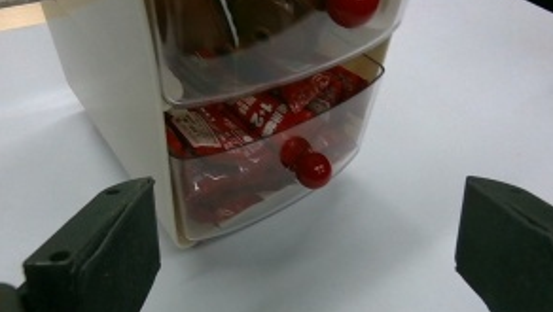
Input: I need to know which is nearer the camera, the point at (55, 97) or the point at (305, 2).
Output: The point at (305, 2)
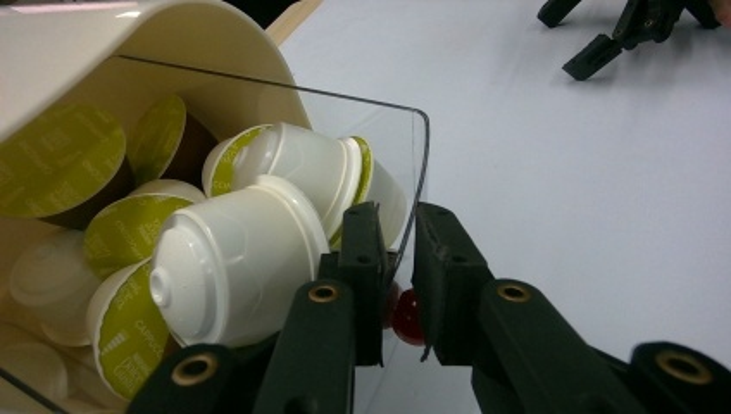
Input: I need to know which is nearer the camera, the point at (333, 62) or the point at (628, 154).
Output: The point at (628, 154)
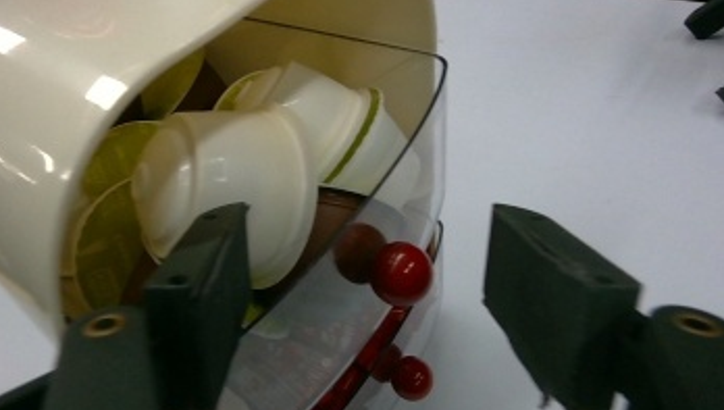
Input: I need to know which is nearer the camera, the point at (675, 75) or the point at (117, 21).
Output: The point at (117, 21)
